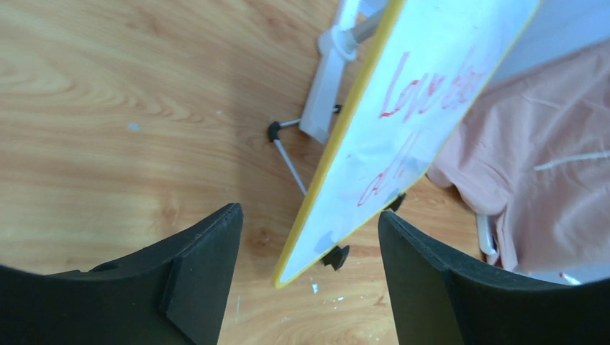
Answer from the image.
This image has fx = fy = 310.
(1) Straight-line distance, gripper fingertips to the whiteboard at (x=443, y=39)? (in cm) A rough figure will do. Just the number.
Solution: 14
